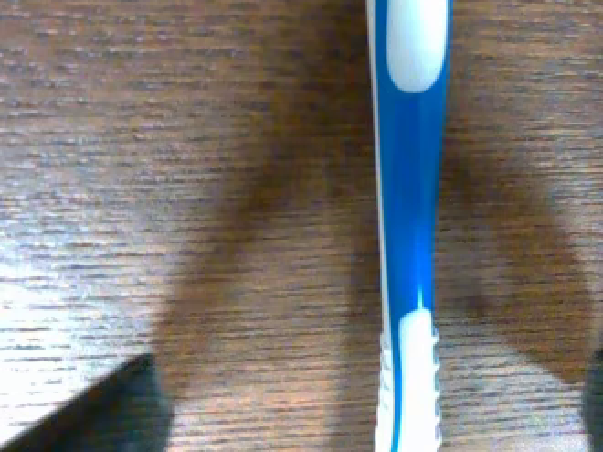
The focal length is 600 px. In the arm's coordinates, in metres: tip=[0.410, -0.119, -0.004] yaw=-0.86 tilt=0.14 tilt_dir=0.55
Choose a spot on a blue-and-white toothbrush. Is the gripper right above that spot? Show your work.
Blue-and-white toothbrush: pixel (399, 46)
Going straight down, the gripper lands at: (376, 385)
Error right in the picture ≈ 0.002 m
Error up in the picture ≈ 0.053 m
Picture right, in the arm's axes = (cos(yaw), sin(yaw)) = (cos(-0.86), sin(-0.86)) = (0.652, -0.758)
Picture up, in the arm's axes = (-sin(yaw), cos(yaw)) = (0.758, 0.652)
Move = error right · picture right + error up · picture up = 0.002 · (0.652, -0.758) + 0.053 · (0.758, 0.652) = (0.041, 0.033) m
New position = tip + move = (0.410, -0.119) + (0.041, 0.033) = (0.451, -0.086) m
Distance to move = √(0.041² + 0.033²) = 0.053 m
Lined up (within 0.02 m)? 0.053 ≥ 0.02, so no
